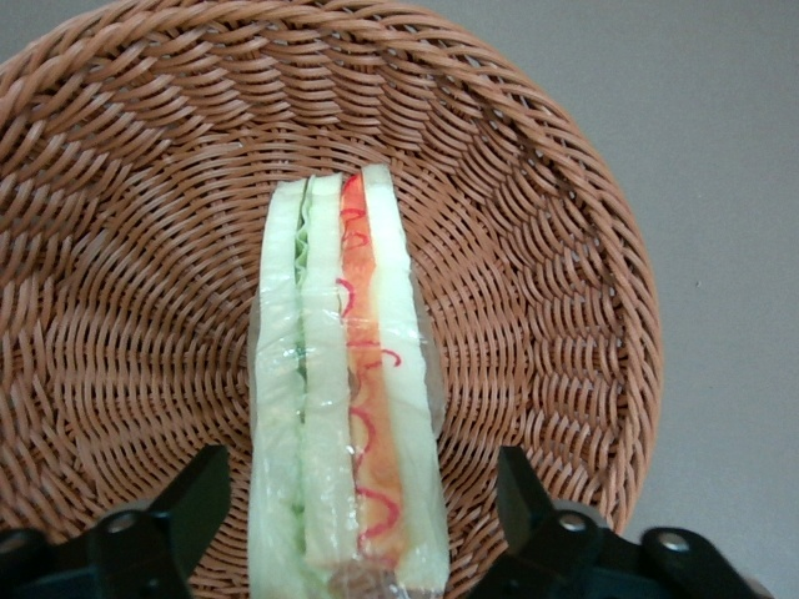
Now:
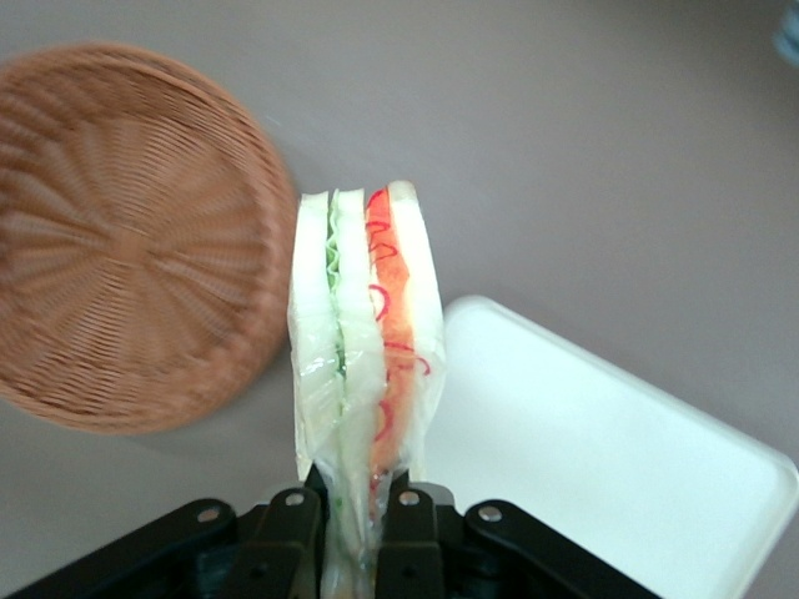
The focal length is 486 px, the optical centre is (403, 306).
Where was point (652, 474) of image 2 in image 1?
out of view
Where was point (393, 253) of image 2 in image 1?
moved
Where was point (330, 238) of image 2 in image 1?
moved
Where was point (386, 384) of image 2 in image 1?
moved
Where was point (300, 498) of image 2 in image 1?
on the gripper
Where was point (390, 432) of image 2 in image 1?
moved
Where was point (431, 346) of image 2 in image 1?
moved
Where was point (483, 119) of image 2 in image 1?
out of view
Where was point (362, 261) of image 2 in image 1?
moved
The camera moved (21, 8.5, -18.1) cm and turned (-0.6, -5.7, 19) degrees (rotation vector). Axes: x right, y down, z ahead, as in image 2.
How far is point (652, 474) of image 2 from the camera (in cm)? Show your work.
Same point in image 1: out of view, so can't triangulate
Estimated depth ≈ 45.2 cm
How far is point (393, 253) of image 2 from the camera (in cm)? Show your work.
Same point in image 1: it moved, so can't triangulate
Estimated depth ≈ 17.4 cm
